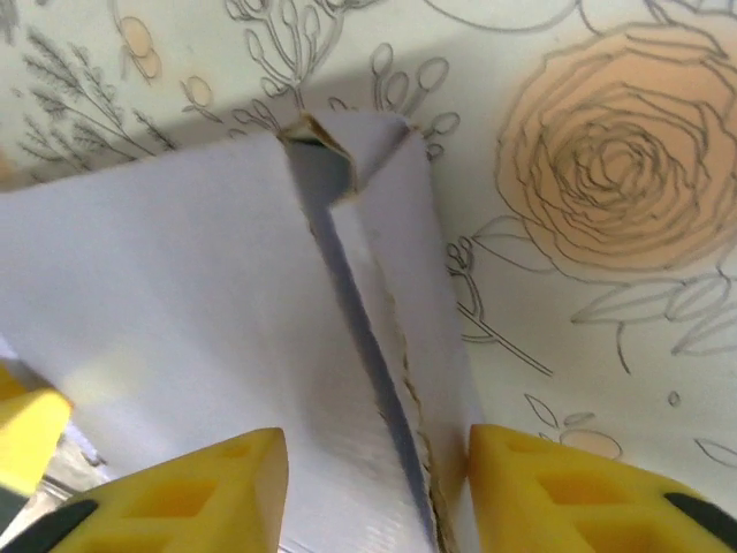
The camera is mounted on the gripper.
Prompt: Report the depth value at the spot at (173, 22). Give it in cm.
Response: 9.7 centimetres

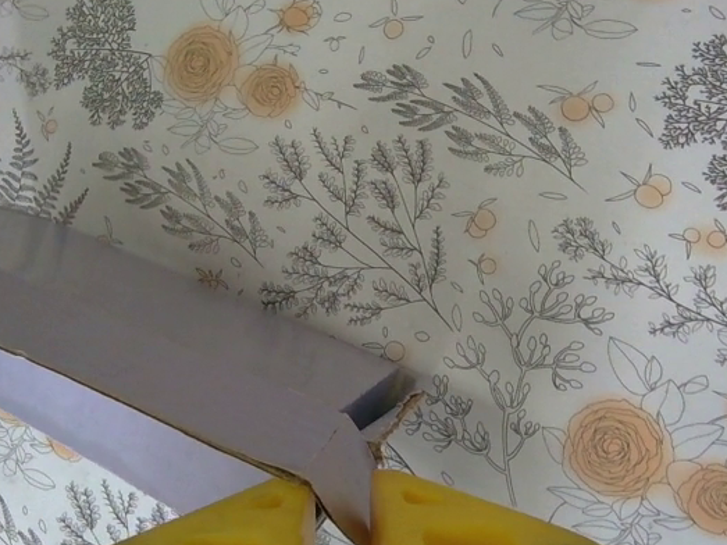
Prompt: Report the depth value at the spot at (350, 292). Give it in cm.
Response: 24.8 centimetres

